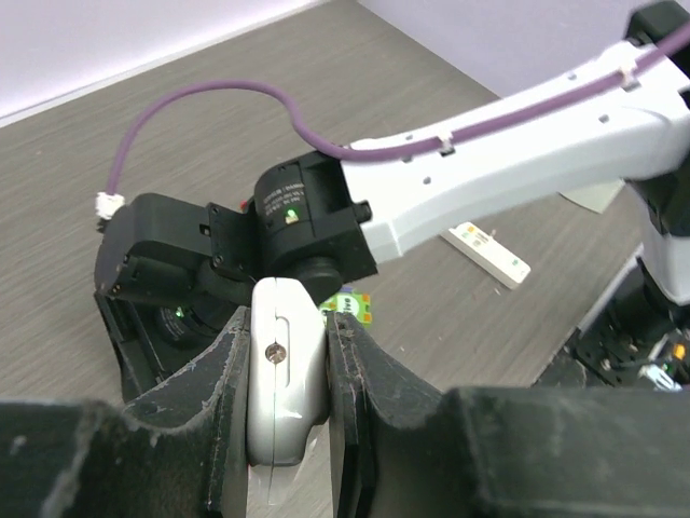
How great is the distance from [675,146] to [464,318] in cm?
34.7

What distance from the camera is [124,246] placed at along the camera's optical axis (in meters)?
0.25

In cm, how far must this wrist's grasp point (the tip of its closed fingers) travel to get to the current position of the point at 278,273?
12.2

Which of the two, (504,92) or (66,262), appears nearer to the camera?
(66,262)

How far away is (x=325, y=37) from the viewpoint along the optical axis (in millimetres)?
850

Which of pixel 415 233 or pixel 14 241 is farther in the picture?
pixel 14 241

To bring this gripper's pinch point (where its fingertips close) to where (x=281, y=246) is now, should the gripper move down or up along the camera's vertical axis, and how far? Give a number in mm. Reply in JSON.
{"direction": "up", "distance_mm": 26}

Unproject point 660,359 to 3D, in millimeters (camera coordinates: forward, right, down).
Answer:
(596, 384, 123)

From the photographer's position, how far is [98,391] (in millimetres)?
438

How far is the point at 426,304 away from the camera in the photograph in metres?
0.57

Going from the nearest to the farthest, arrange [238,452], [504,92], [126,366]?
1. [238,452]
2. [126,366]
3. [504,92]

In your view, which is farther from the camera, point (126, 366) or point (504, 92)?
point (504, 92)

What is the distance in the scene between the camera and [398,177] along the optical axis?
0.26 meters

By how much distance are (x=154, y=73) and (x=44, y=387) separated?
50.2 cm

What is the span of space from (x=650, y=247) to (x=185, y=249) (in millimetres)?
429

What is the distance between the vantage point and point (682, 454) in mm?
34

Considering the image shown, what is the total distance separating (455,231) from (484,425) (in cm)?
60.6

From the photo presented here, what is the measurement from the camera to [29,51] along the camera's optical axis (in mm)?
591

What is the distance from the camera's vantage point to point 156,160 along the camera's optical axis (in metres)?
0.61

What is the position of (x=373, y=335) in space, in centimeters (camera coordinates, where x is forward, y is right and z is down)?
(53.7, 3.1, 8.7)

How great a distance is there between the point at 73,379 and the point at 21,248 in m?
0.18

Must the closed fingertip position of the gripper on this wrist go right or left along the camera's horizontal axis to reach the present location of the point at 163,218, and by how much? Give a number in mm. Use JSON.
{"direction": "left", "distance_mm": 87}

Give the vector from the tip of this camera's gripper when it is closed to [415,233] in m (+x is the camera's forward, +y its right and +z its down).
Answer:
(0.123, 0.055, -0.033)

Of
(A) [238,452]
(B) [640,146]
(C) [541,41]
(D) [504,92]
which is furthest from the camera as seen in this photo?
(D) [504,92]

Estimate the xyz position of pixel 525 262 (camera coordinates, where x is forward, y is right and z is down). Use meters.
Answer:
(0.646, 0.241, 0.005)

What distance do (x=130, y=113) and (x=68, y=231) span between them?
0.717 ft

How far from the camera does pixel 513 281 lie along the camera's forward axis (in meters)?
0.60
